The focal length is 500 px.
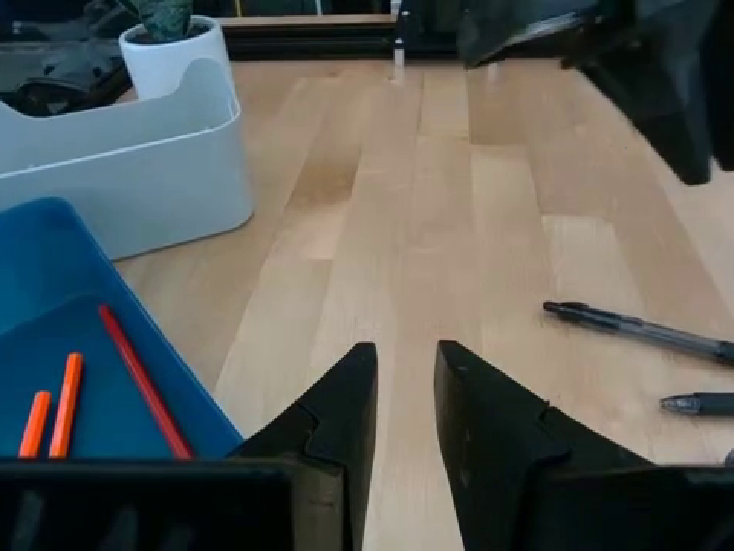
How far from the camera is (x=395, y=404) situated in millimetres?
248

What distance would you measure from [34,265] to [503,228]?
0.30m

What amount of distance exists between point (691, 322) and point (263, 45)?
0.54 m

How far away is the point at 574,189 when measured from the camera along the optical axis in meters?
0.38

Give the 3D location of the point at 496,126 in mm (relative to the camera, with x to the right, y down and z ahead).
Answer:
(118, -136, 455)

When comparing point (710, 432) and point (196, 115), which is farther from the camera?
point (196, 115)

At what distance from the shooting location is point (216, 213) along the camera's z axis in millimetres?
342

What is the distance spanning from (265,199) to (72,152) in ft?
0.55

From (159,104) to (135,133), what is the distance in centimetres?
3.3

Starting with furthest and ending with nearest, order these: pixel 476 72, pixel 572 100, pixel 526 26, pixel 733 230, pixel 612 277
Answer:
pixel 476 72 > pixel 572 100 > pixel 733 230 > pixel 612 277 > pixel 526 26

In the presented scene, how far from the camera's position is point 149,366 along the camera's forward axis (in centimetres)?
26.4

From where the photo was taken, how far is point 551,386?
0.25 meters

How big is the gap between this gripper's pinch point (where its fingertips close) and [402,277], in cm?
20.7

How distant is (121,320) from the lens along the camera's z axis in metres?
0.29

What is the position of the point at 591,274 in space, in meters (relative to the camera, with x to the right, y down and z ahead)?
(0.140, 0.000, 0.310)

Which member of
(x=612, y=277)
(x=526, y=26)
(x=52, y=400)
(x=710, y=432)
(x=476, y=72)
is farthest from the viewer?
(x=476, y=72)

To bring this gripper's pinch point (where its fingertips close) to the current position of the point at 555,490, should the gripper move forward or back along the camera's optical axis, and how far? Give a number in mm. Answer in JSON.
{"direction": "back", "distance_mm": 56}

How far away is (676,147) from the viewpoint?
0.716ft

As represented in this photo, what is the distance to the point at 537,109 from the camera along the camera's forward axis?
47.7cm

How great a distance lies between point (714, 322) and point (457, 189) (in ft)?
0.62

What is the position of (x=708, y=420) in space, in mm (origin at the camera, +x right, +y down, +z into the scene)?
(162, 69, 234)

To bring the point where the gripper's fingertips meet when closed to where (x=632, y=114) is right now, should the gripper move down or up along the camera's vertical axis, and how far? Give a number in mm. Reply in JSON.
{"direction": "up", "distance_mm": 93}

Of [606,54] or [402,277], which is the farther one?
[402,277]

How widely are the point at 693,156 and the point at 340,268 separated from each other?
0.20 meters

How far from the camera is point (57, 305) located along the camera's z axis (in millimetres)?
308

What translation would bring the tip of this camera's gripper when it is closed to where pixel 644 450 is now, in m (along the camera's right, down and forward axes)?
(0.118, 0.060, 0.115)

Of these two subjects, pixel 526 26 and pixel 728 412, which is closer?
pixel 526 26
